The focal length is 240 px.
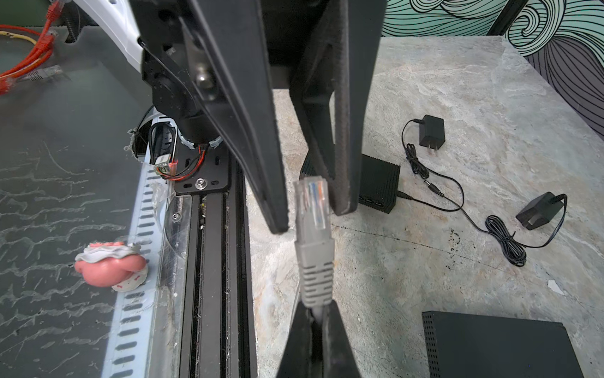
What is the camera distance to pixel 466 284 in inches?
11.95

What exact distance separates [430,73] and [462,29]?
0.902ft

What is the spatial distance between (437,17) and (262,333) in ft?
2.514

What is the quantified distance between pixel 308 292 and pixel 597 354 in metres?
0.430

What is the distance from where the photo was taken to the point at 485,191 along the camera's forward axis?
0.371 metres

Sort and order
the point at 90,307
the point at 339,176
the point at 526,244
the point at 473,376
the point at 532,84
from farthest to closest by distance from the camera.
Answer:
1. the point at 532,84
2. the point at 526,244
3. the point at 90,307
4. the point at 473,376
5. the point at 339,176

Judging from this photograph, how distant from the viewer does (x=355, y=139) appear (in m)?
0.085

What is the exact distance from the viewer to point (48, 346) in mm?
258

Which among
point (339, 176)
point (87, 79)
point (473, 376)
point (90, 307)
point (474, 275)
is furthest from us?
point (87, 79)

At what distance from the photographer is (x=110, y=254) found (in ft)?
0.793

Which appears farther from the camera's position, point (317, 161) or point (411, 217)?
point (411, 217)

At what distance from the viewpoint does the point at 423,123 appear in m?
0.408

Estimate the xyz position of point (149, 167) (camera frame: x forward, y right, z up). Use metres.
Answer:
(0.354, -0.216, 0.030)

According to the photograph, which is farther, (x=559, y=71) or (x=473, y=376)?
(x=559, y=71)

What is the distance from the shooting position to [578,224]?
35.3cm

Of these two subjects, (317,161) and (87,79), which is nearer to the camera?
(317,161)

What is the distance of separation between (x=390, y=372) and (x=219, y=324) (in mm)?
191

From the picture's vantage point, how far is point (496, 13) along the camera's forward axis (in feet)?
1.967

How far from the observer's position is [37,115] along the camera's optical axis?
1.264 ft

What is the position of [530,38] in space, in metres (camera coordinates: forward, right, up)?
(0.566, 0.596, 0.370)

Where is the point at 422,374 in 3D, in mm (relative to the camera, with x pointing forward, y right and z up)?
(261, 131, -188)

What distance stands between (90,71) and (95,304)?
0.378 metres

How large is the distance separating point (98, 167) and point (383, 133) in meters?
0.439
